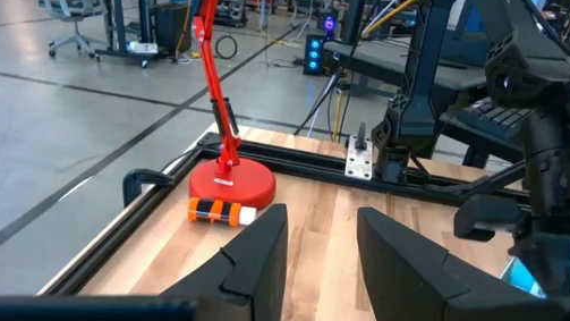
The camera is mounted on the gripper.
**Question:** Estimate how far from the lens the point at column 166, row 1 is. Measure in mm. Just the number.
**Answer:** 4468

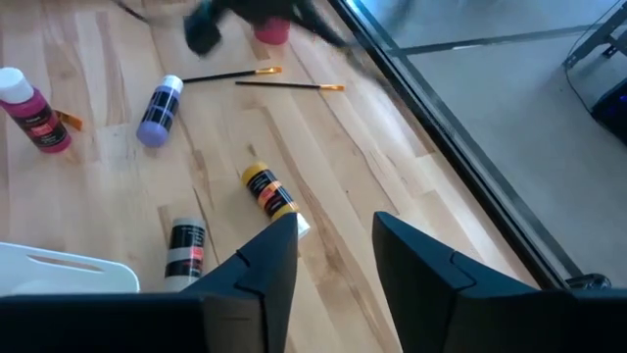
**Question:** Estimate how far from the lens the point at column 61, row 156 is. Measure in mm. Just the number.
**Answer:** 362

